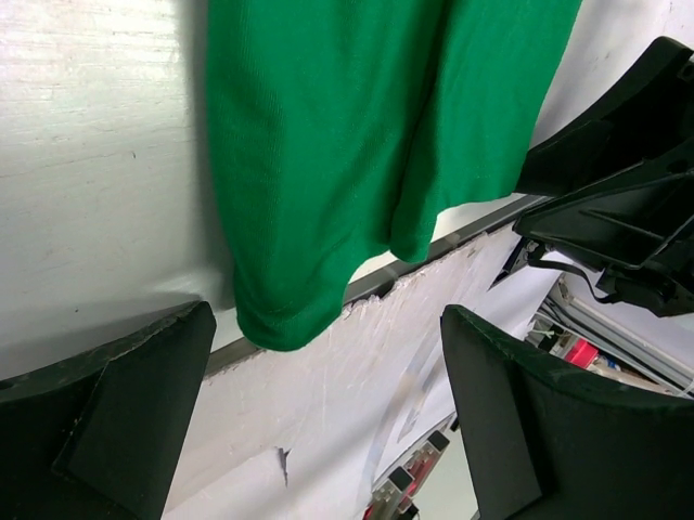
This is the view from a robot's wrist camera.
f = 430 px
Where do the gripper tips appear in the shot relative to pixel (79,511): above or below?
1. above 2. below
1
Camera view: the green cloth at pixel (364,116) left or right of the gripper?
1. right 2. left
1
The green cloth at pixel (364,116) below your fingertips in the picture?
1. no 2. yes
1
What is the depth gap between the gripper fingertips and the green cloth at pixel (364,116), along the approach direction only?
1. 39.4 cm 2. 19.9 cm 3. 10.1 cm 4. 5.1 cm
4
